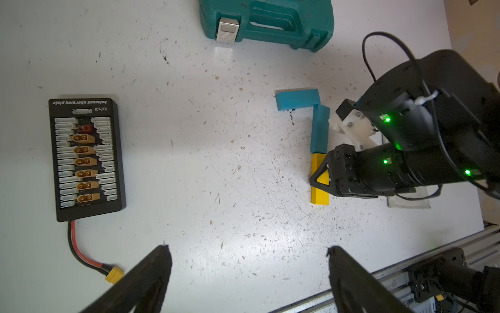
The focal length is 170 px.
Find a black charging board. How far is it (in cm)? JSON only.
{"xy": [89, 186], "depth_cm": 21.5}
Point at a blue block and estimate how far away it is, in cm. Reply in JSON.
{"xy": [290, 100], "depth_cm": 33.1}
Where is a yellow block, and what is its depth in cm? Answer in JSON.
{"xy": [320, 197], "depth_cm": 33.2}
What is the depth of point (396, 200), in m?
0.397
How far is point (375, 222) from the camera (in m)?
0.384
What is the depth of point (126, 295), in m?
0.063
